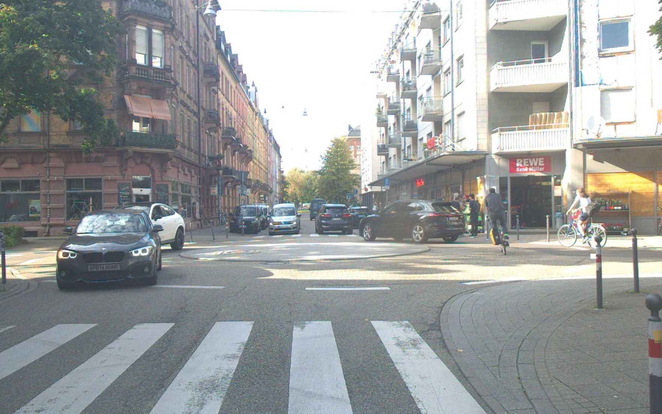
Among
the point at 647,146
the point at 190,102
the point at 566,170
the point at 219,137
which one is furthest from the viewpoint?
the point at 219,137

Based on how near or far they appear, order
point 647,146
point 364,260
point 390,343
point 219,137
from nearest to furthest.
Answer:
point 390,343 → point 364,260 → point 647,146 → point 219,137

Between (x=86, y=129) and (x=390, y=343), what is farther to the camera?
(x=86, y=129)

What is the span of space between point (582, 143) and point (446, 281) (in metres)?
15.1

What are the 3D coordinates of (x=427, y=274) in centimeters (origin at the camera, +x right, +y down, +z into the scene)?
(199, 134, 1252)

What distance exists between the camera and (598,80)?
25.3 metres

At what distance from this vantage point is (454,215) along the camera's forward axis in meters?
22.3

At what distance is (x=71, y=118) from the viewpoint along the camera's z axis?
93.2 ft

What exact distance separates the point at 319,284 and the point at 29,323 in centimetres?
511

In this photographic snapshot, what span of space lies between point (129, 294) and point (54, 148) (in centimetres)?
2500

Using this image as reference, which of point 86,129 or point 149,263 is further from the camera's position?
point 86,129

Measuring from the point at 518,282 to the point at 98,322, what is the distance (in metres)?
7.40

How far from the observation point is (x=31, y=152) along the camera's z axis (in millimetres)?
32376

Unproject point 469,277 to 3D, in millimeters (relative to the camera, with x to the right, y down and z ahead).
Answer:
(2790, 1358, 12163)

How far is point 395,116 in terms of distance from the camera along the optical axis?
173ft

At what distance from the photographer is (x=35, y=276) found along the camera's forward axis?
46.0ft

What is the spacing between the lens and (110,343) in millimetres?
6689

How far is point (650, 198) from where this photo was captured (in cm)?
2447

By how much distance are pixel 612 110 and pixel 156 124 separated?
23.4 metres

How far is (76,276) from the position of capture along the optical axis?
437 inches

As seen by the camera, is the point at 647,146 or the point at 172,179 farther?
the point at 172,179

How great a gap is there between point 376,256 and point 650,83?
15.6m

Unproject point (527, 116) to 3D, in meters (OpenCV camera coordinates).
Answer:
(9.15, -4.00, 28.02)
